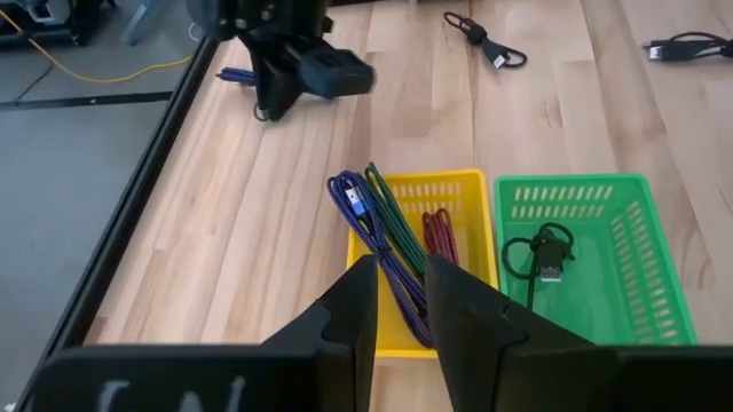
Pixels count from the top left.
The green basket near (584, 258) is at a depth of 31.6 cm.
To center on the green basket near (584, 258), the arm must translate right.
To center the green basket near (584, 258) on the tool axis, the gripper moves 17.4 cm to the right and 9.2 cm down.
